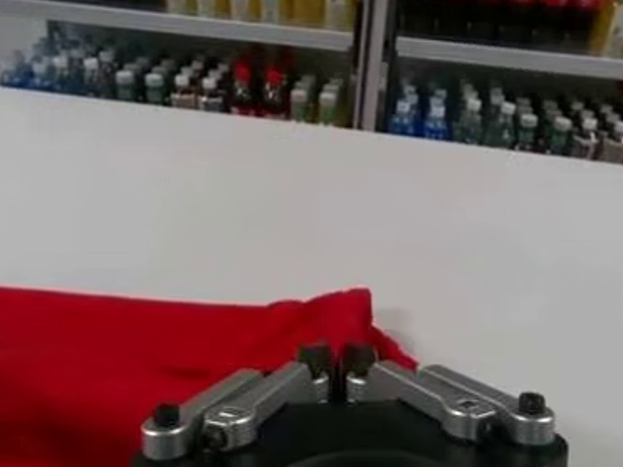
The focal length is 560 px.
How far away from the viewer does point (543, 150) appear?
1338 mm

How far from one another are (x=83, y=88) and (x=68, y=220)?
1171 millimetres

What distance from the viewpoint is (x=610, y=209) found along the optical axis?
0.435 metres

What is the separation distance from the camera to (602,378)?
0.915 ft

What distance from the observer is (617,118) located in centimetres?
130.5

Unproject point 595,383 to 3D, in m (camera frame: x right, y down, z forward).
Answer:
(0.148, 0.078, 0.275)

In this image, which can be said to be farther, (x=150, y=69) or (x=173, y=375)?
(x=150, y=69)

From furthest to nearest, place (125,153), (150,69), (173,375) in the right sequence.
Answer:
(150,69), (125,153), (173,375)

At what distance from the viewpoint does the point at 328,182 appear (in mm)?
451

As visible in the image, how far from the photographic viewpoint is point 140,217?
395mm

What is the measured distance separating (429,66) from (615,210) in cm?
113.7

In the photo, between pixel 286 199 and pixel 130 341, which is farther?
pixel 286 199

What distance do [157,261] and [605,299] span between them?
0.926ft

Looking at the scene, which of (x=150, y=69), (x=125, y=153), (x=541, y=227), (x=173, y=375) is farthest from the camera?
(x=150, y=69)

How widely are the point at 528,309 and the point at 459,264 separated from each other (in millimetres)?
56

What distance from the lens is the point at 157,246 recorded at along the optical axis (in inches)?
14.39

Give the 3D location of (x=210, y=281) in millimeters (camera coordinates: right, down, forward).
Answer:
(-60, 29, 337)

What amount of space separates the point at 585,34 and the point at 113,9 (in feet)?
3.422

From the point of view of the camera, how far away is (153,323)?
0.959ft

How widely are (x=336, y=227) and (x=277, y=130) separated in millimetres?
172

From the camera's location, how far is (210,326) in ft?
0.949

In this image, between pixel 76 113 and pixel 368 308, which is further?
pixel 76 113

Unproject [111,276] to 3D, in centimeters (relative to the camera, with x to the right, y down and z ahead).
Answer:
(-11.8, 2.6, 33.7)
